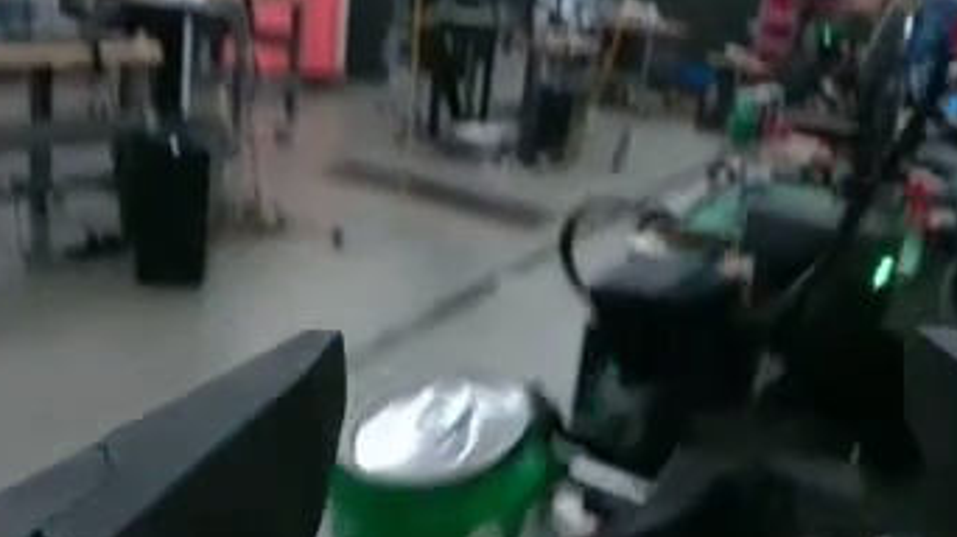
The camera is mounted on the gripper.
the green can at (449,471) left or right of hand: Left
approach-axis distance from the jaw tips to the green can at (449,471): 104 millimetres
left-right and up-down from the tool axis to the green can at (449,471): Left 37 millimetres and down 89 millimetres
